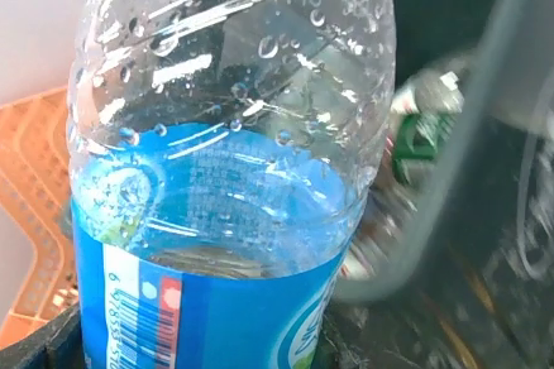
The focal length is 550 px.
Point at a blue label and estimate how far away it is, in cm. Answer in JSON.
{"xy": [201, 341], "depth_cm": 9.4}
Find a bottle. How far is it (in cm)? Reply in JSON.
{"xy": [232, 76], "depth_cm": 8.8}
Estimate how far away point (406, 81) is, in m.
0.516
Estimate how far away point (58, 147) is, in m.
0.666
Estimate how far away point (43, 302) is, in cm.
86.2
